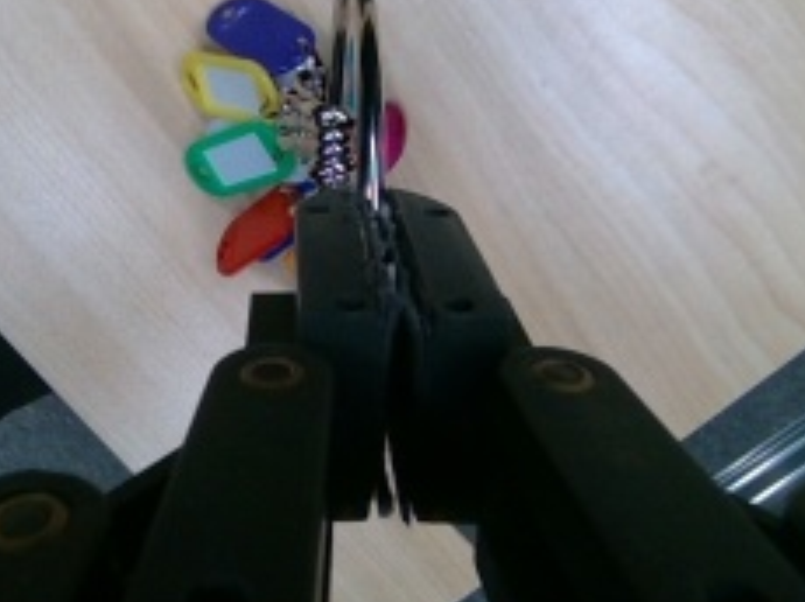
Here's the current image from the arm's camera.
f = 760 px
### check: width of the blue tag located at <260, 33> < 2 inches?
Yes

